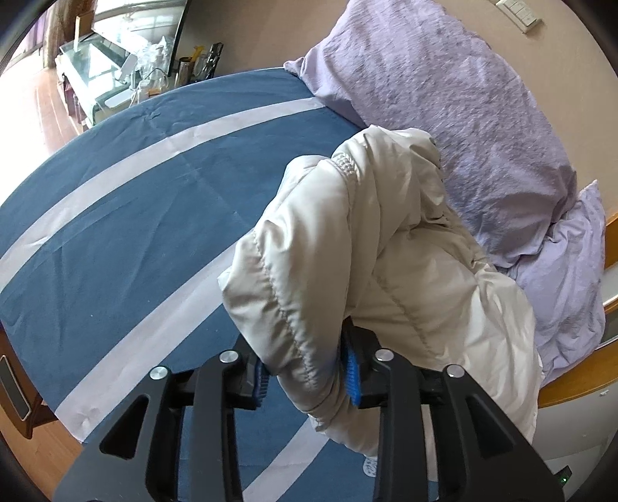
Distance of the surface at column 356, row 86 relative to the surface at column 173, row 161?
299 mm or so.
distance from the surface at column 498, row 153 to the surface at column 367, row 336?
I'd say 401 mm.
What depth would a depth sensor at the camera report for the surface at column 181, row 82?
It's 622 mm away.
Looking at this photo, is the surface at column 498, row 153 or the surface at column 272, row 282 farther from where the picture was taken?
the surface at column 498, row 153
Tell me the distance from the viewpoint to the surface at column 185, row 377.
The surface at column 185, row 377 sits about 68 mm away.
Estimate how far from the lens the surface at column 173, row 161 is.
Roughly 201 mm.
Where along the depth axis is the surface at column 367, row 336, counting from the camera?
Looks like 91 mm.
How far are the surface at column 185, row 377 and the surface at column 272, row 282 from each other?
My estimate is 47 mm.
